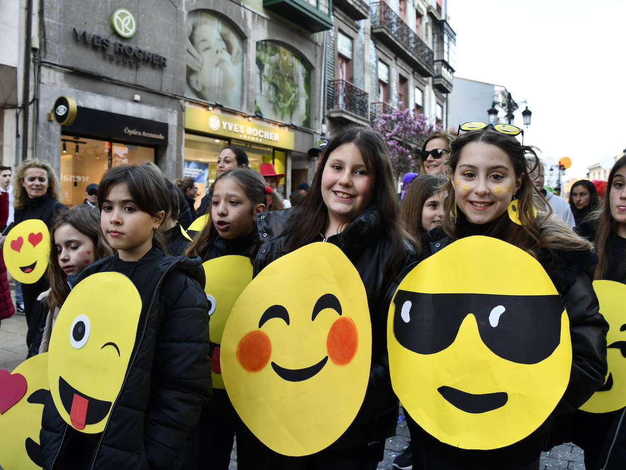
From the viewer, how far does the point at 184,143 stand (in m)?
11.7

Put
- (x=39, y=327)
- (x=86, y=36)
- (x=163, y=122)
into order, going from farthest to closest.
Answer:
1. (x=163, y=122)
2. (x=86, y=36)
3. (x=39, y=327)

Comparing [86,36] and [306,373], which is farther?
[86,36]

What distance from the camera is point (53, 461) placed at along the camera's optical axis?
5.45 feet

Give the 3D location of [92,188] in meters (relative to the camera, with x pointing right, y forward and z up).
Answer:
(-3.43, 7.49, 0.72)

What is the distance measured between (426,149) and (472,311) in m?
3.00

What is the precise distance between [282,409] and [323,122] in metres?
15.3

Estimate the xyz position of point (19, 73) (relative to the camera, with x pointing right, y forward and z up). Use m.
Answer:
(-5.14, 8.43, 2.83)

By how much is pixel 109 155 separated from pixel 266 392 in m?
9.63

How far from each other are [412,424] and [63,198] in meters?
9.19

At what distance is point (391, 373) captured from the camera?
159 centimetres

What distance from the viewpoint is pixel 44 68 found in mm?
8683

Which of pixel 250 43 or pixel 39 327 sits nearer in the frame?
pixel 39 327

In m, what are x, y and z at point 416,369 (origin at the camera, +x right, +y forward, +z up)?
(0.33, 1.54, -0.43)

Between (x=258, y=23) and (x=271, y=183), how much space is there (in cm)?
1020

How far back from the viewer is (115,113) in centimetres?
991

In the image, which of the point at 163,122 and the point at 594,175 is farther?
the point at 594,175

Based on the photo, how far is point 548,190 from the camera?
221 inches

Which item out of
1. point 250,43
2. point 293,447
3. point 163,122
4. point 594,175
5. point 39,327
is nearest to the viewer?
point 293,447

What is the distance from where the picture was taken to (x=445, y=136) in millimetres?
4269

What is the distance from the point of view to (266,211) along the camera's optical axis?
2458mm

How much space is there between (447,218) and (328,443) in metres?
0.90

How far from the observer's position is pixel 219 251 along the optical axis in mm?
2417
